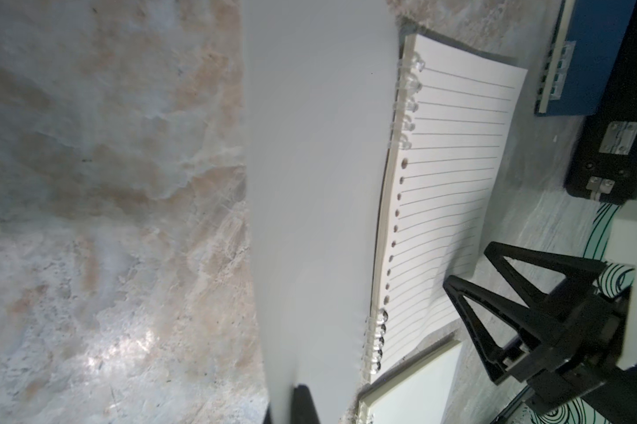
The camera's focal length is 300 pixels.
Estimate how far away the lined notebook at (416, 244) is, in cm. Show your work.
Actual span ≈ 23.2 cm
Edges: (383, 372), (466, 52)
Span in pixels = √((466 − 383)² + (372 − 52)²) = 331 px
Depth = focal length × actual span / span in pixels = 300 × 23.2 / 331 = 21.0 cm
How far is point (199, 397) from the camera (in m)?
0.156
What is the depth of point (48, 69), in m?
0.090
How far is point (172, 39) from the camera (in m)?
0.104
